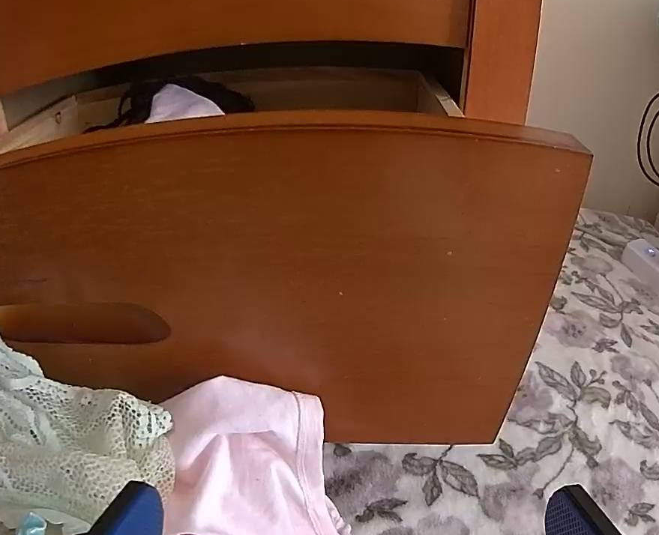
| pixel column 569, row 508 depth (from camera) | 89 millimeters |
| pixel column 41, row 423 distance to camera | 151 millimeters |
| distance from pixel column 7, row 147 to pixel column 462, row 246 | 375 millimeters |
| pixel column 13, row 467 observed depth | 129 millimeters |
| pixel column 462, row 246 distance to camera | 144 millimeters |
